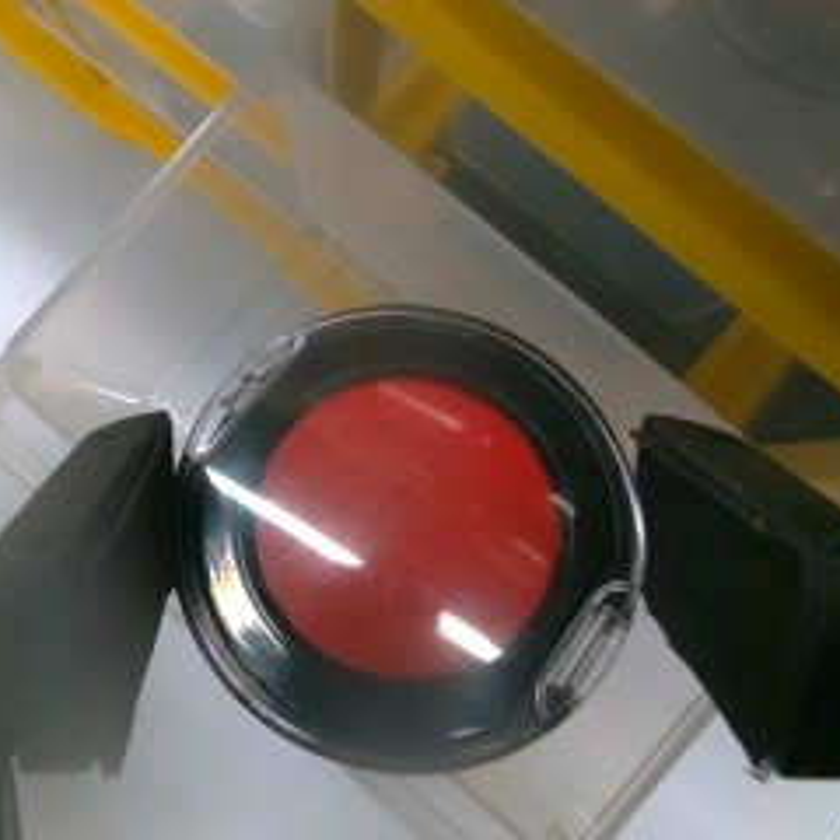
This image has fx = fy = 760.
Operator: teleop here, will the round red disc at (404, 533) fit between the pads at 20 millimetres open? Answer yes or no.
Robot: No.
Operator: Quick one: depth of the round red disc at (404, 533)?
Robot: Roughly 8.8 centimetres.
